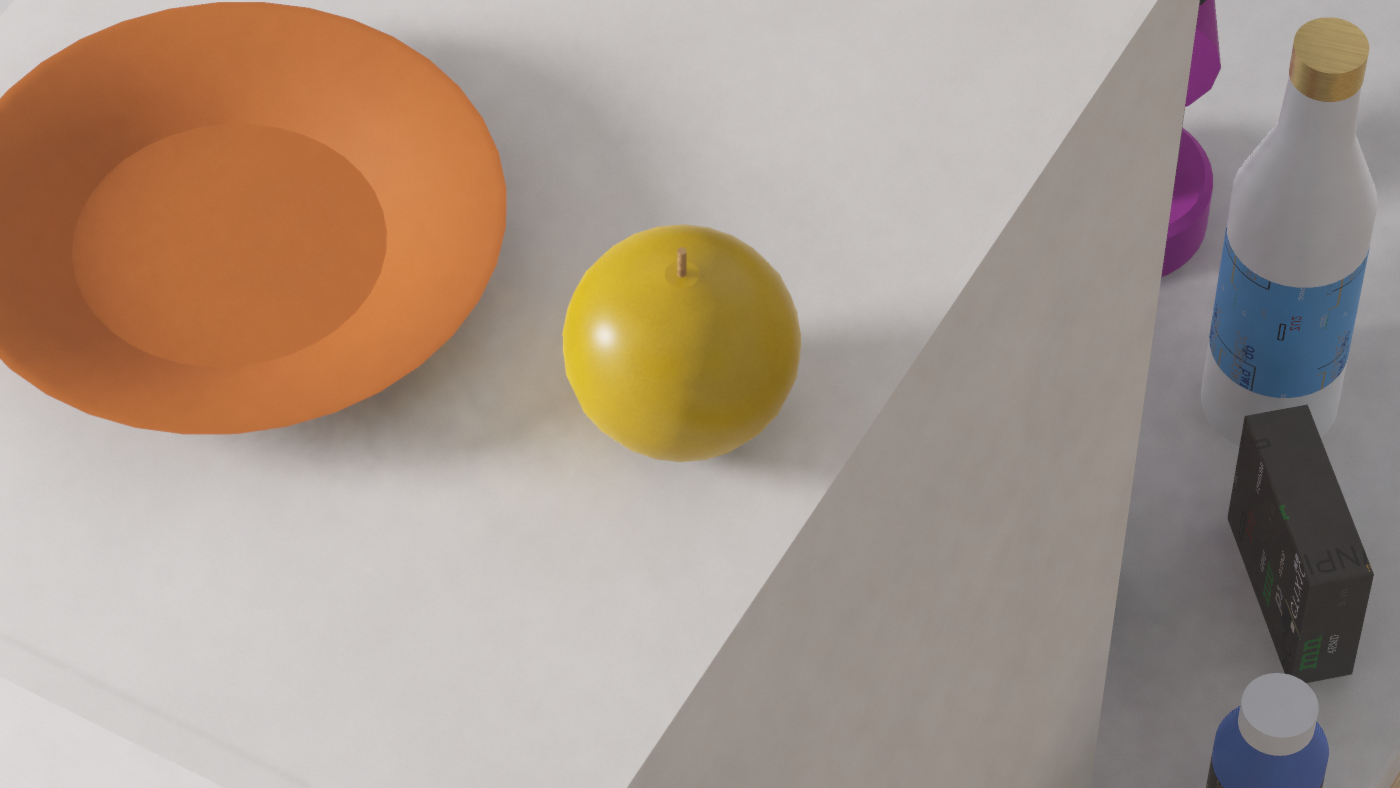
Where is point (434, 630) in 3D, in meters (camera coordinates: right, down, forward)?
(-0.074, 0.066, 1.230)

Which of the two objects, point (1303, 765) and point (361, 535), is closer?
point (361, 535)

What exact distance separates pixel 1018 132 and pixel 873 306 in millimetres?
81

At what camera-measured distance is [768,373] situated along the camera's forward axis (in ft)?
4.038

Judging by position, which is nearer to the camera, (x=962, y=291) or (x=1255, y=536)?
(x=962, y=291)

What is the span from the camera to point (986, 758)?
62.89 inches

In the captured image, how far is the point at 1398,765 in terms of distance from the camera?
1.845 meters

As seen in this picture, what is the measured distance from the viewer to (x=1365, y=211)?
181.4 cm

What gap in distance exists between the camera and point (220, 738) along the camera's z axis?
3.963 feet

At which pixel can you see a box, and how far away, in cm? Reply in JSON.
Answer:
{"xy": [1299, 544], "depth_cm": 180.0}

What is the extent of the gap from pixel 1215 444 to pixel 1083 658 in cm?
26.6

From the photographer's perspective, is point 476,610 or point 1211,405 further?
point 1211,405

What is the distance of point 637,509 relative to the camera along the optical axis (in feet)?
4.119

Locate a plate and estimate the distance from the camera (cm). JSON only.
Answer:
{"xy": [238, 217], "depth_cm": 131.5}

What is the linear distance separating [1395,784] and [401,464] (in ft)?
5.778

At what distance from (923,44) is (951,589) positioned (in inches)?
7.47

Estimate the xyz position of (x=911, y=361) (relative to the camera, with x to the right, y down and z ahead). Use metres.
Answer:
(0.062, -0.009, 1.288)

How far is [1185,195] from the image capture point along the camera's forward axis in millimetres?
1964

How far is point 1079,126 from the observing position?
1351 millimetres
